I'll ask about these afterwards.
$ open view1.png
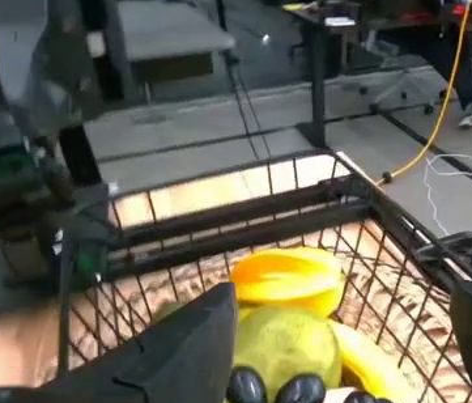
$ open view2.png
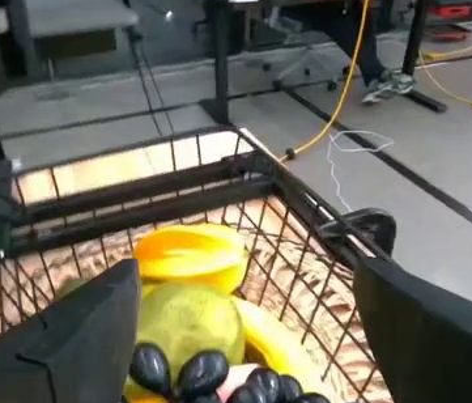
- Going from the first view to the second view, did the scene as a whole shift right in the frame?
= no
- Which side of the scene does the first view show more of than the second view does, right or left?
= left
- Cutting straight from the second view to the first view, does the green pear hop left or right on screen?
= right
